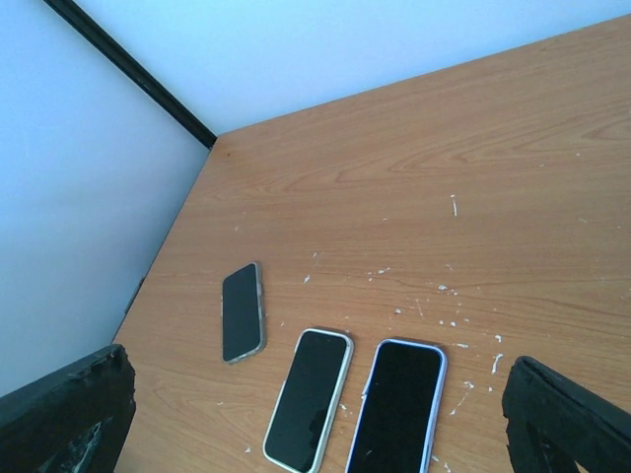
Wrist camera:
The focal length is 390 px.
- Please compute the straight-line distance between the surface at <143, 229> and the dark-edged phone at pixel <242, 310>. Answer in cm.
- 43.8 cm
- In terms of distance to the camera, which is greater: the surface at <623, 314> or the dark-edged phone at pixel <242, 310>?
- the dark-edged phone at pixel <242, 310>
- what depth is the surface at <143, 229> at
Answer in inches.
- 34.6 in
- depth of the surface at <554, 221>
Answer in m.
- 0.394 m
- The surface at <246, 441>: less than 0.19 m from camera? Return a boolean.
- false
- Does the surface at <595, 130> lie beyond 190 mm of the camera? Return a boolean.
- true
